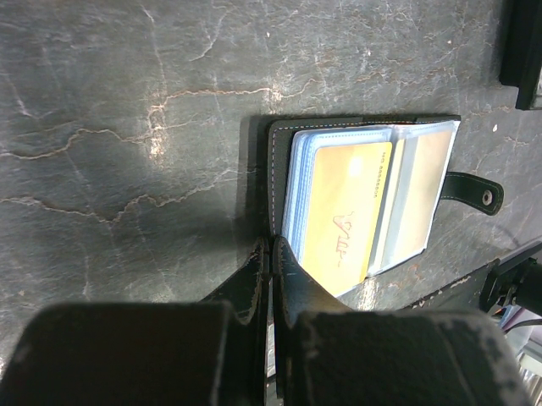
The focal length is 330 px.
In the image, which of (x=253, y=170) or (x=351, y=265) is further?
(x=351, y=265)

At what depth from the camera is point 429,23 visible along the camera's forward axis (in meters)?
0.175

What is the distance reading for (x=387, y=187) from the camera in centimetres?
18.1

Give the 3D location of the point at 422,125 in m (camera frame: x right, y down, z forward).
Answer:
(0.082, -0.044, 0.185)

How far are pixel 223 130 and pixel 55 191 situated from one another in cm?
5.8

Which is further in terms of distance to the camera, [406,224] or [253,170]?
[406,224]

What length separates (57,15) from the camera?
86mm

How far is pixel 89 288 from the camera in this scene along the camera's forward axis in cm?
11.5

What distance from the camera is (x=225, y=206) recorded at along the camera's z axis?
0.450 ft

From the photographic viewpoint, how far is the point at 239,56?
11.9cm

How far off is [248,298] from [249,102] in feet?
0.253

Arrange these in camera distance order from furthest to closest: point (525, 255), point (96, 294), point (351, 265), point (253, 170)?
point (525, 255)
point (351, 265)
point (253, 170)
point (96, 294)

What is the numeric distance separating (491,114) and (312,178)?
19.5 cm

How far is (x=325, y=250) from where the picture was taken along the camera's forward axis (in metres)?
0.167

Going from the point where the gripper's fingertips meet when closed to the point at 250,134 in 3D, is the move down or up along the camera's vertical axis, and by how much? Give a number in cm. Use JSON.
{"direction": "up", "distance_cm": 4.8}

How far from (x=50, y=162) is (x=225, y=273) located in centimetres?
8.1

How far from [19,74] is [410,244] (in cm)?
21.8

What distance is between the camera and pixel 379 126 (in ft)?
0.549

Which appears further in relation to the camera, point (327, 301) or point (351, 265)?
point (351, 265)

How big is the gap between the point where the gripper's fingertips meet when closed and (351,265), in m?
0.059

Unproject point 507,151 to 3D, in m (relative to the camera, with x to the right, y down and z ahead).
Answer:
(0.212, -0.048, 0.300)

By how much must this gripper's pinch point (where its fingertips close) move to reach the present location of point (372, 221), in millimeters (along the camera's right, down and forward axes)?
(55, -10, 34)

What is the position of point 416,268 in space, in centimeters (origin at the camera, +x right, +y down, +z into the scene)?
(11.3, 5.2, 26.6)

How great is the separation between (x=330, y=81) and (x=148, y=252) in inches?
4.14

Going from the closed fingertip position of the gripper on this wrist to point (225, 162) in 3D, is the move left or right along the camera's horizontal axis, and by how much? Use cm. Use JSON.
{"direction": "left", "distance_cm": 1.8}

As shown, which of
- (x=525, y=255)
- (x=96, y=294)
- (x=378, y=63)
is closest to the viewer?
(x=96, y=294)

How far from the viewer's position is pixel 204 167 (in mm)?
126
